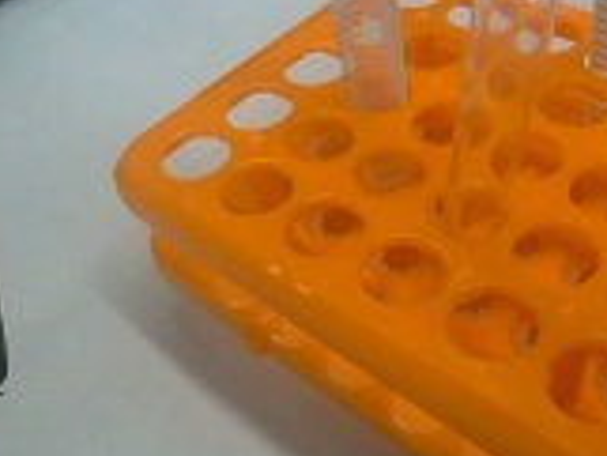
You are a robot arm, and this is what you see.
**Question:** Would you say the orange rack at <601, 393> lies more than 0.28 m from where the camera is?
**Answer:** No

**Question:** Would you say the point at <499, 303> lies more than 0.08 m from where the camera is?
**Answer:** Yes

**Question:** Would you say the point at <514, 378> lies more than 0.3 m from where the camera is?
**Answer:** No

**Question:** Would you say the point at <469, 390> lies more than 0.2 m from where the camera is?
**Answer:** No

